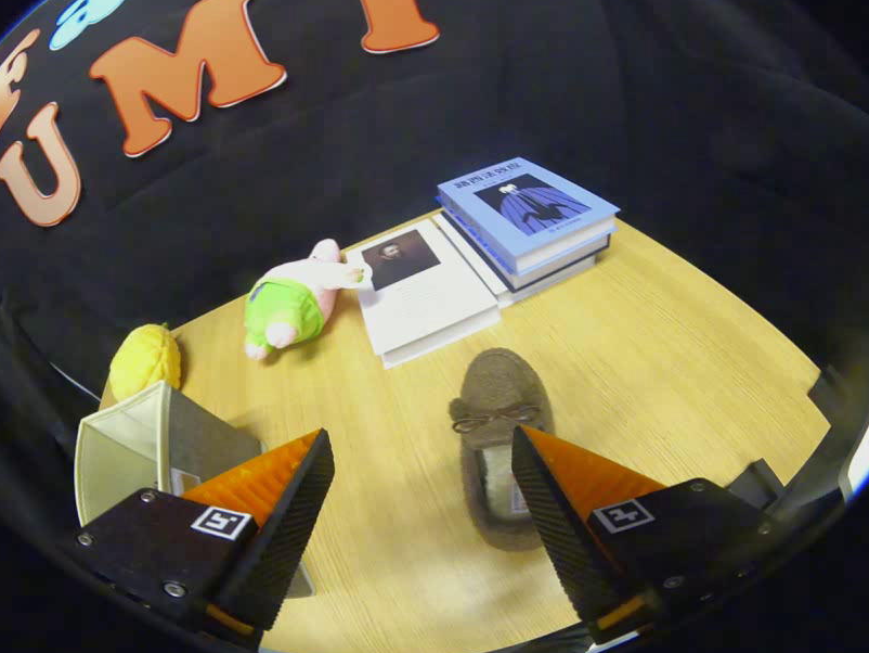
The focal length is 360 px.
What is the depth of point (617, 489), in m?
0.080
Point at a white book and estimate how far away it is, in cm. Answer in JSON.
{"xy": [422, 302], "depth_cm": 45.5}
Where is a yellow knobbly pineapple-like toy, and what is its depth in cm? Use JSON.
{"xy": [145, 359], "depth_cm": 44.2}
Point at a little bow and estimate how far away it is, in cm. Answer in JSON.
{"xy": [477, 421], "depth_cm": 26.1}
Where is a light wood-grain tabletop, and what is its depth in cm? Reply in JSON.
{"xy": [672, 340], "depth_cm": 32.6}
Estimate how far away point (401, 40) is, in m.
0.525
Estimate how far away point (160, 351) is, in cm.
46.9
